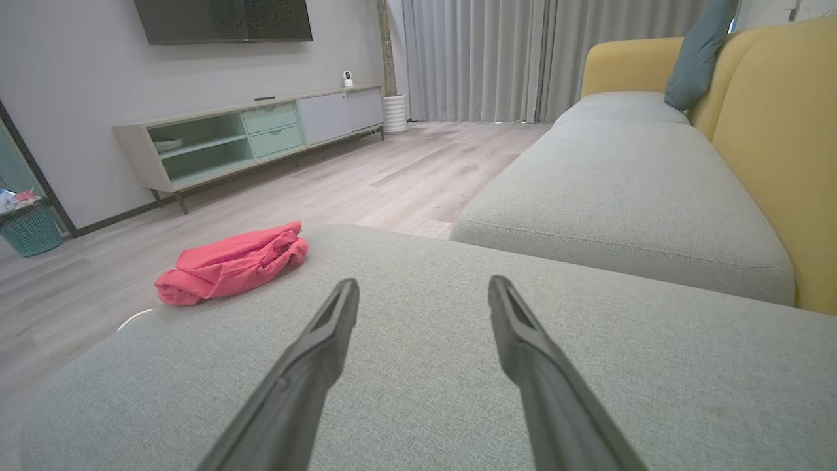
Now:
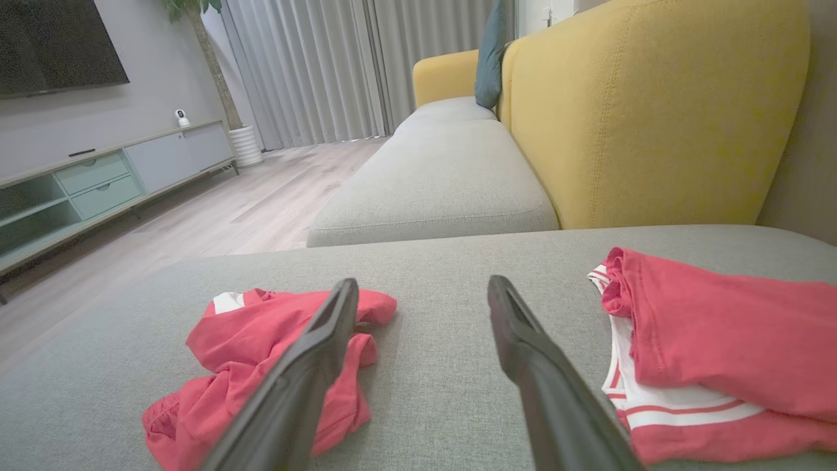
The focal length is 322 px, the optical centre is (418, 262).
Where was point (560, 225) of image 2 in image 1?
[797, 297]
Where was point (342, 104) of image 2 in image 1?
[497, 83]
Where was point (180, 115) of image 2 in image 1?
[347, 76]
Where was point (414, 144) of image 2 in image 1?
[589, 140]
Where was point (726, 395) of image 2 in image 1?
out of view
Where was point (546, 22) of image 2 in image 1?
[789, 12]
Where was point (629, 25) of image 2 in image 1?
out of view
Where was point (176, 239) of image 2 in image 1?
[322, 191]
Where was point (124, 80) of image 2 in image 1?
[309, 37]
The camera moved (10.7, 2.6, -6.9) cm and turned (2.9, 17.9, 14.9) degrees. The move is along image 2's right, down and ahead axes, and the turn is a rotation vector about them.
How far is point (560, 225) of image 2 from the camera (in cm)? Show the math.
Match in image 1: (797, 297)
Lens distortion: too large to triangulate
Depth ≈ 68.1 cm
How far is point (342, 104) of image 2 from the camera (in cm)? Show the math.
Match in image 1: (497, 83)
Lens distortion: small
With the camera's turn undone = (497, 83) rotated by (-2.9, -17.9, -14.9) degrees = (350, 104)
Disparity in x = 350 − 342 = 8 px, too small to triangulate
Depth ≈ 362.5 cm
